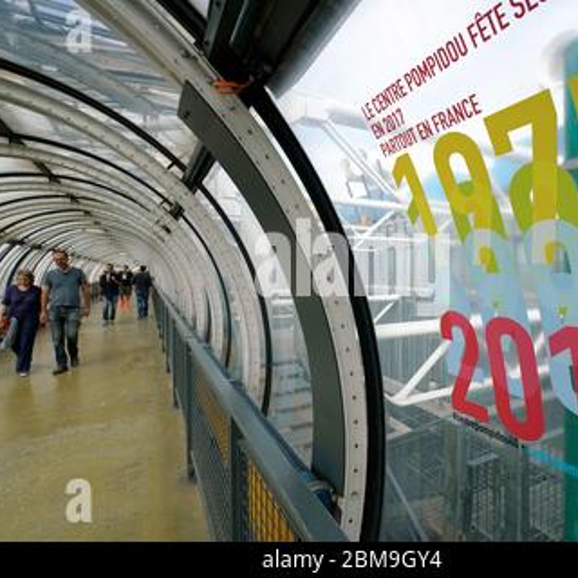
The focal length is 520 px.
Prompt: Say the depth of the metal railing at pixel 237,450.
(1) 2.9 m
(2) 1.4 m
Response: (1) 2.9 m

